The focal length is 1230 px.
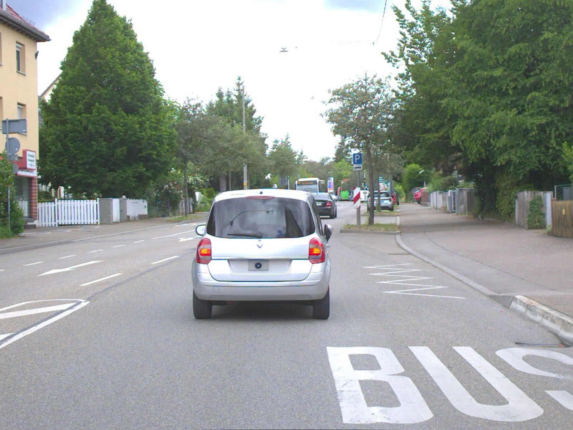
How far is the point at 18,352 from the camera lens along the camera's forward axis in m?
11.9

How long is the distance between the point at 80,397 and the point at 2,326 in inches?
213

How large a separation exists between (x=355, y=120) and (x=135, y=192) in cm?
2548

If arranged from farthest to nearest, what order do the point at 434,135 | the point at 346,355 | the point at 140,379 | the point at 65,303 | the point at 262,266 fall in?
1. the point at 434,135
2. the point at 65,303
3. the point at 262,266
4. the point at 346,355
5. the point at 140,379

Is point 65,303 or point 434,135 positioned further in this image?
point 434,135

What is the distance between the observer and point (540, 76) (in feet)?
152

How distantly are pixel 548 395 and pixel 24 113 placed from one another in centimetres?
4806

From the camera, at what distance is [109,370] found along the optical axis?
35.0 ft

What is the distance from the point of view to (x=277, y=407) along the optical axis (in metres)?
8.75

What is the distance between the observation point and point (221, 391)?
938 cm

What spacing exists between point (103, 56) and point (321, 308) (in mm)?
54709

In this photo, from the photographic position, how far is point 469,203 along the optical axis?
61.0 m

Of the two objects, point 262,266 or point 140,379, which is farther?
point 262,266

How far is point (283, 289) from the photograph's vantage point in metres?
13.8

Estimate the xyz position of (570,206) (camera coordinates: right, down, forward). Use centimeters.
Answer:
(789, -25, 3408)

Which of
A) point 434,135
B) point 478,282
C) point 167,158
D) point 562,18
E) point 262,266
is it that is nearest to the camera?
point 262,266

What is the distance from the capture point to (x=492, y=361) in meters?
11.2

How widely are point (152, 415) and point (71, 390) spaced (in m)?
1.34

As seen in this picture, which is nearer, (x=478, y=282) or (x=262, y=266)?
(x=262, y=266)

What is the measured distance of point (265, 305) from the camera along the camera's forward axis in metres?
14.2

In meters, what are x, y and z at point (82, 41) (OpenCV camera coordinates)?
(-11.07, -9.36, 66.57)

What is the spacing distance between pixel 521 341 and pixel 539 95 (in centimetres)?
2904

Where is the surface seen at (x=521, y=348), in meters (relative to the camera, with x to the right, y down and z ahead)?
(2.35, 1.33, 12.24)
